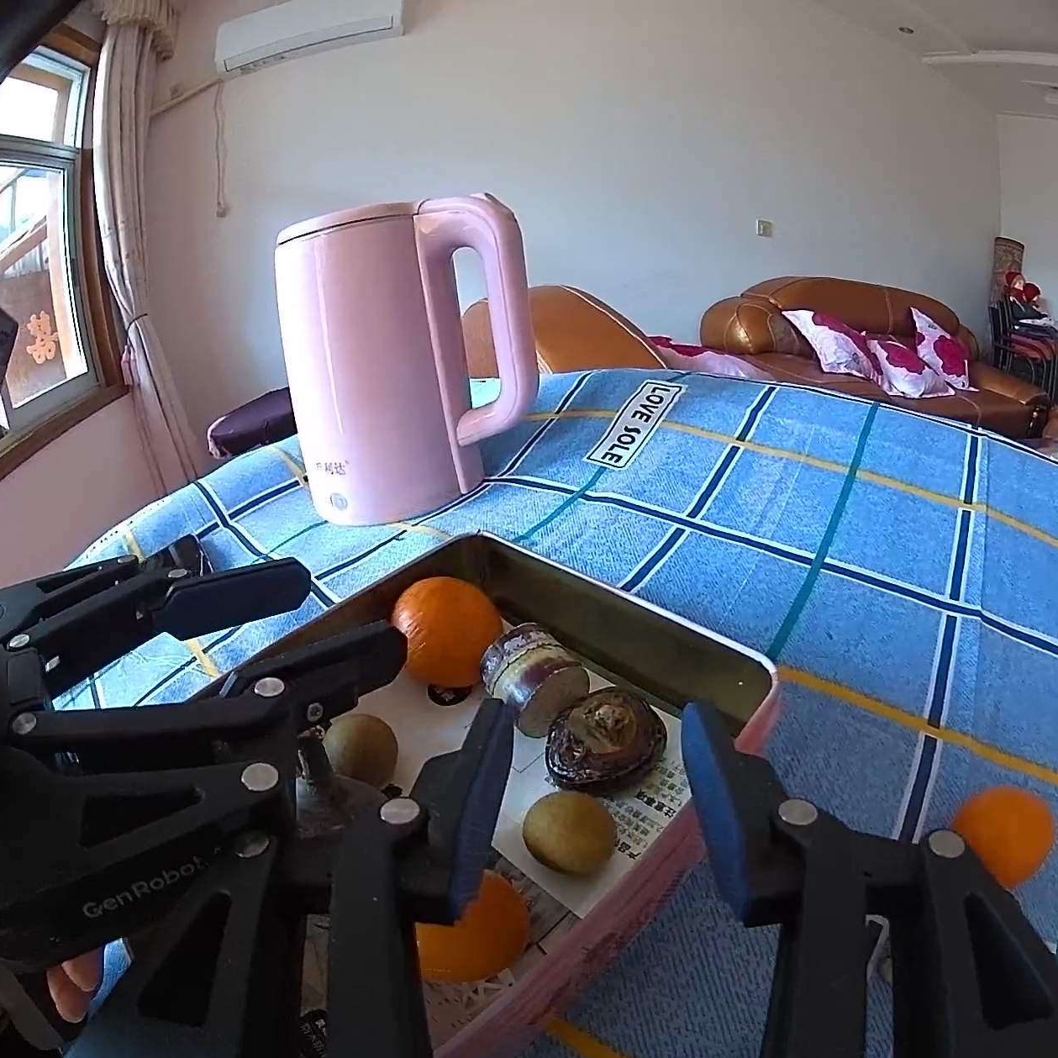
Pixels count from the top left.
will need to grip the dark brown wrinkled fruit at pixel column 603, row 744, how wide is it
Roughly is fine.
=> 0.04 meters
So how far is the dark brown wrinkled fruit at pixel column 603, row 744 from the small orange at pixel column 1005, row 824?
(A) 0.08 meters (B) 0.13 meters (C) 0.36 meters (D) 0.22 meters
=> B
